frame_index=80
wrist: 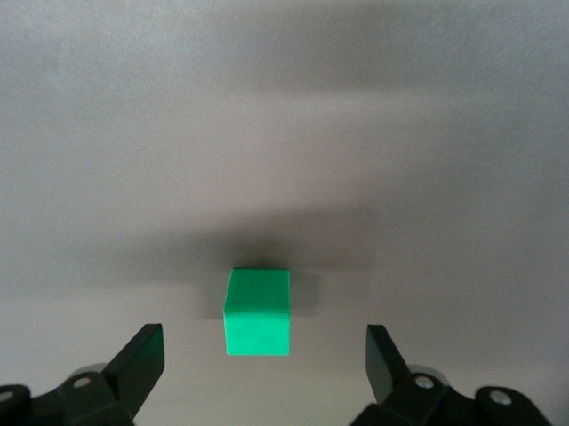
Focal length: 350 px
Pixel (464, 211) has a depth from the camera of 18.3 cm.
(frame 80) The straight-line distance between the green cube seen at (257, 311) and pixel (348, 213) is 7.0 cm.
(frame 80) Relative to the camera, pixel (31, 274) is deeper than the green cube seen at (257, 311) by 3.5 cm.
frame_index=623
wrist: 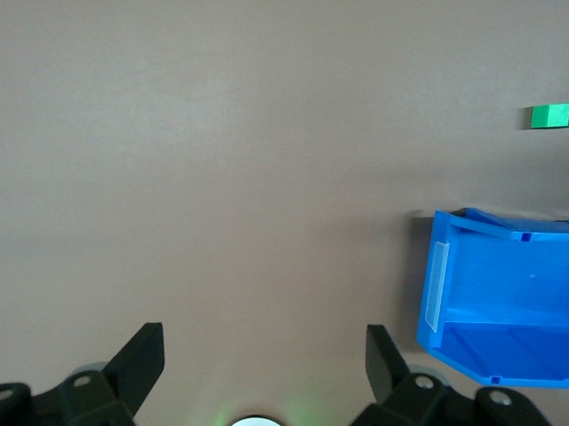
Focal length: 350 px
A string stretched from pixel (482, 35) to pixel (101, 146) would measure 64.4 cm.
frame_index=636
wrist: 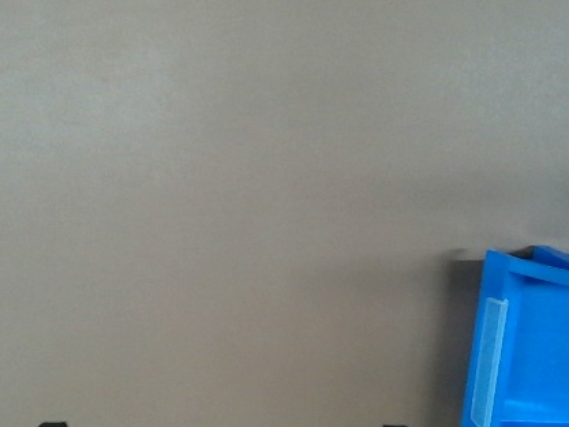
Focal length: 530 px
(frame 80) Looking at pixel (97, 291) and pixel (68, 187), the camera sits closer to pixel (68, 187).
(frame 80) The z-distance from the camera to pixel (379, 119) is 16.1 cm.
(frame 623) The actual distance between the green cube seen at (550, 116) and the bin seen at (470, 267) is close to 27.1 cm.
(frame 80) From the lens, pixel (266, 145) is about 16.8 cm away.
